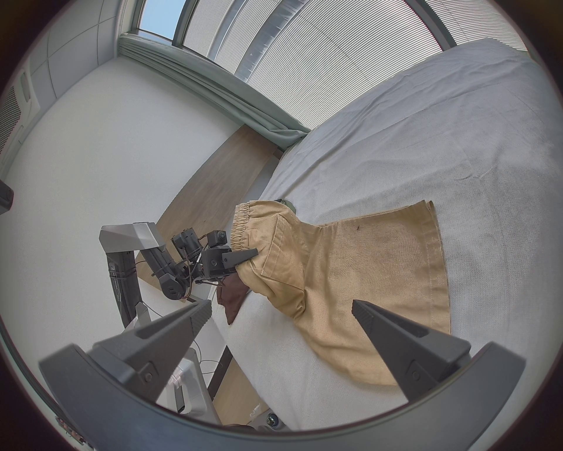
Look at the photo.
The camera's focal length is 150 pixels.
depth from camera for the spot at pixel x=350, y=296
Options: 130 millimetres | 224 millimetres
224 millimetres
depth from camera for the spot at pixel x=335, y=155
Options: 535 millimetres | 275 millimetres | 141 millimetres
535 millimetres
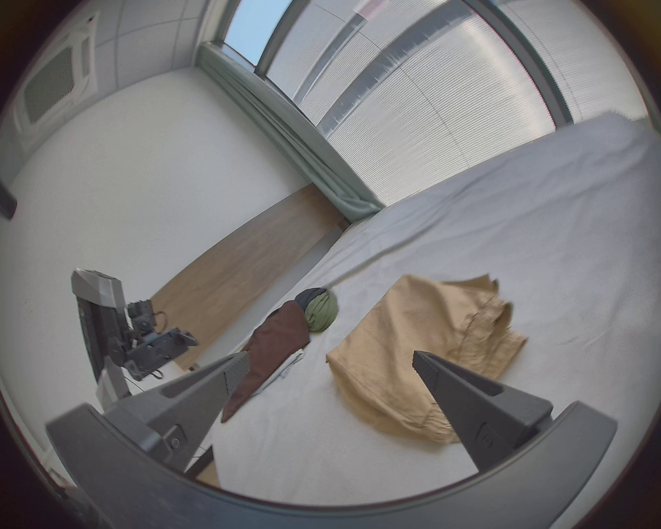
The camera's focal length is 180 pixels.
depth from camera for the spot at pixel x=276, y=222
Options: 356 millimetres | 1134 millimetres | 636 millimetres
1134 millimetres
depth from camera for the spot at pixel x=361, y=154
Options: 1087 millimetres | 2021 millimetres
1087 millimetres
